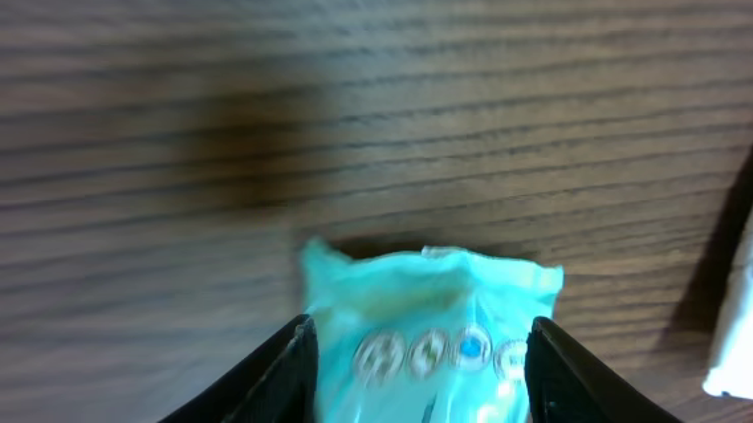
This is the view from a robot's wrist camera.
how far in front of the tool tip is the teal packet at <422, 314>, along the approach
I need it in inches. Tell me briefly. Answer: Around 0.8 in forward.
